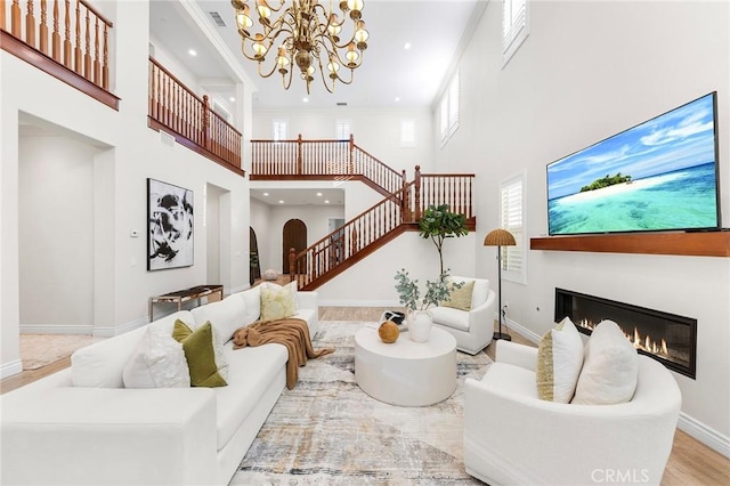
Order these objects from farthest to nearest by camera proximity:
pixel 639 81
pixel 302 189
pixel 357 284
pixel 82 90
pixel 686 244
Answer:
1. pixel 302 189
2. pixel 357 284
3. pixel 82 90
4. pixel 639 81
5. pixel 686 244

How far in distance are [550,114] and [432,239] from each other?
300 centimetres

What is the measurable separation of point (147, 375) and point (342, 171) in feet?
23.0

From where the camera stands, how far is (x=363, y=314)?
17.7ft

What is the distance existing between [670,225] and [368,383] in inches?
98.7

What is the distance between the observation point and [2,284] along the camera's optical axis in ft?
8.57

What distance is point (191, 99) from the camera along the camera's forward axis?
5512 millimetres

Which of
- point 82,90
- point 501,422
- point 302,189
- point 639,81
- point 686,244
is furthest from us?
point 302,189

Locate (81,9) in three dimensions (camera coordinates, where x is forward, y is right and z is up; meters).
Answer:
(4.05, -3.98, 3.27)

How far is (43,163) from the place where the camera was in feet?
12.8

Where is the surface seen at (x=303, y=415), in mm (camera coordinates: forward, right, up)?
(2230, -471, -1334)

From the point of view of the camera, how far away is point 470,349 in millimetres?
3494

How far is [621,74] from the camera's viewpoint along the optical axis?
2.46 meters

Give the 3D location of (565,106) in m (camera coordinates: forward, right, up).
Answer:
(3.17, 2.20, 1.50)

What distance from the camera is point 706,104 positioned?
5.74ft

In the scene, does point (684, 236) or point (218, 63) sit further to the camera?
point (218, 63)

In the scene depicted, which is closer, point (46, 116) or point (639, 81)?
point (639, 81)

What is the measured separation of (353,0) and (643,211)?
3071mm

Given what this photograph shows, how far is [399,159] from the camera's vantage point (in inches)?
383

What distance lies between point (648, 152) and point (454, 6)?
486 centimetres

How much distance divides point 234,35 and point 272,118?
12.3 ft

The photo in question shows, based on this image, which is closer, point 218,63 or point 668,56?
point 668,56

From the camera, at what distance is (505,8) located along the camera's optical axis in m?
4.53
